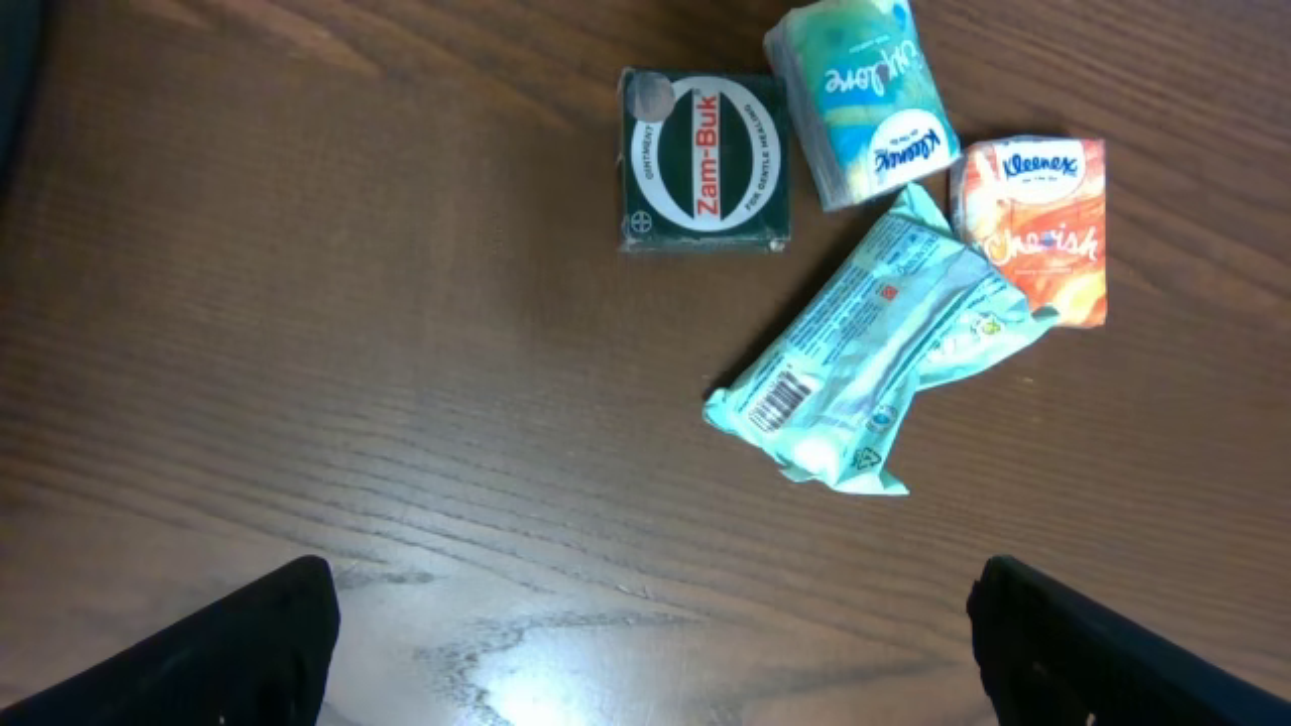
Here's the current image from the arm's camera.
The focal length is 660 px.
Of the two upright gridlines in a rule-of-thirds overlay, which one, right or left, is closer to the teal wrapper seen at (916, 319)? right
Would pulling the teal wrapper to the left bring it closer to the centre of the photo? yes
